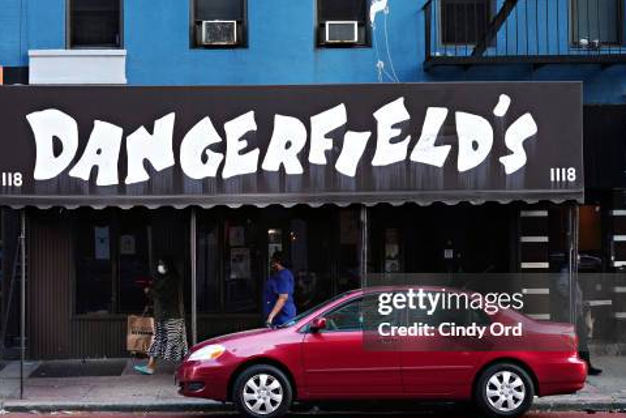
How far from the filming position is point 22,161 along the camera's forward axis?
1417cm

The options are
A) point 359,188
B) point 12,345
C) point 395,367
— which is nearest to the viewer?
point 395,367

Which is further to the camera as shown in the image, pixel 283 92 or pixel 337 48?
pixel 337 48

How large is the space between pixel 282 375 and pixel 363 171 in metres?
3.58

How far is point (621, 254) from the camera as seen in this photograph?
1734 cm

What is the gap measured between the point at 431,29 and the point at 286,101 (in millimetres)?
3997

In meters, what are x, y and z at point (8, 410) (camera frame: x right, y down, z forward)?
(-3.84, 2.54, 12.84)

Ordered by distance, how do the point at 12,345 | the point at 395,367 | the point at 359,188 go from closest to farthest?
the point at 395,367 < the point at 359,188 < the point at 12,345

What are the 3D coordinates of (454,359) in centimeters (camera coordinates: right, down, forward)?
(163, 174, 1185)

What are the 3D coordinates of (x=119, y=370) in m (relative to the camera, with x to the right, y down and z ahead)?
(-2.99, 2.49, 15.79)

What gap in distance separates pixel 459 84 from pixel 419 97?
1.97 ft

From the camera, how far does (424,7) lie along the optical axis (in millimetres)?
17045

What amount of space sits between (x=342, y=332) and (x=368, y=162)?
3099 mm

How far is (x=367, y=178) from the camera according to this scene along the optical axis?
14144 mm

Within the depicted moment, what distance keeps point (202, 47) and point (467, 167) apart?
5468 millimetres

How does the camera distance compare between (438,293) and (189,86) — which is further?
(189,86)

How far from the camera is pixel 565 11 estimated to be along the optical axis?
17362 mm

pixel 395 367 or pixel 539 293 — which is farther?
pixel 539 293

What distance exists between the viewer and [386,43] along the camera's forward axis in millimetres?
17290

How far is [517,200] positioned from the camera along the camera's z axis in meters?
14.1

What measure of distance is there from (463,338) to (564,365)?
1.21 m

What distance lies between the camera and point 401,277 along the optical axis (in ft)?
57.4

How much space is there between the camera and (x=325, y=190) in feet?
46.3
